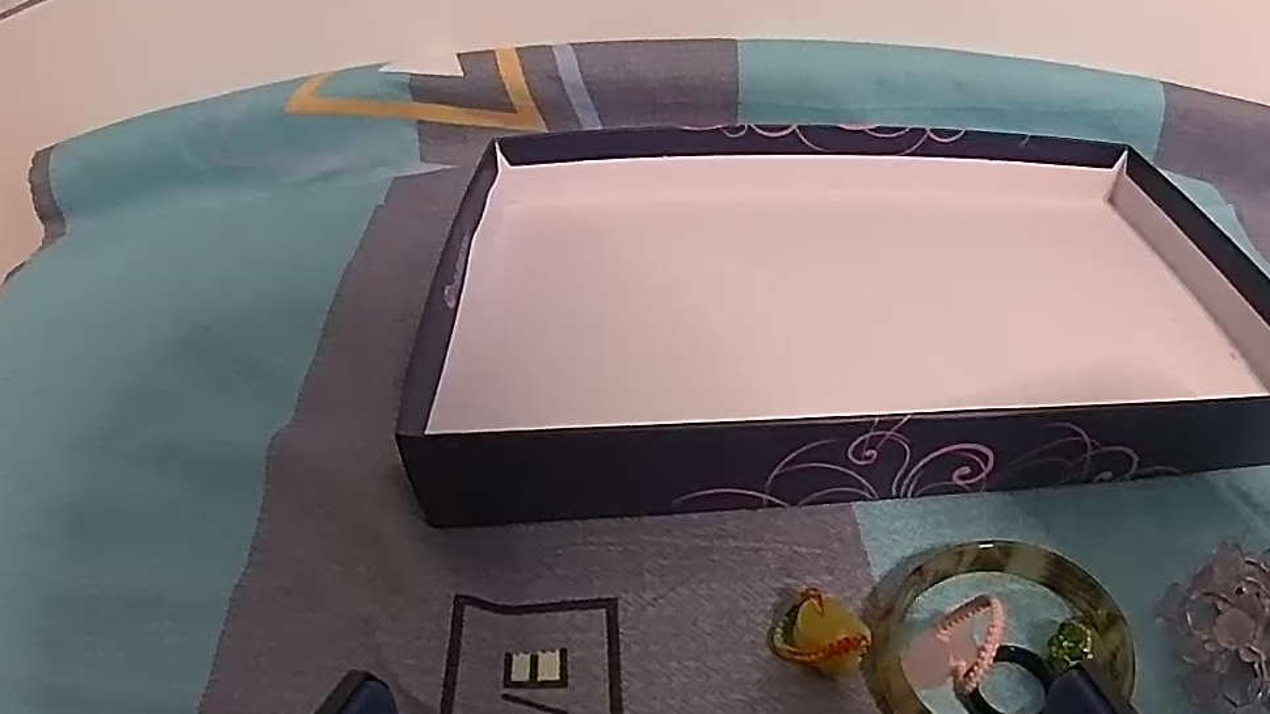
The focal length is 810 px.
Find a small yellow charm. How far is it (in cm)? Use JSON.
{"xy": [812, 633], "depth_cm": 17.5}
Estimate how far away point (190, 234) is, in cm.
33.4
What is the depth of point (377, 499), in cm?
20.6
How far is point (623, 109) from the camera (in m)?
0.385
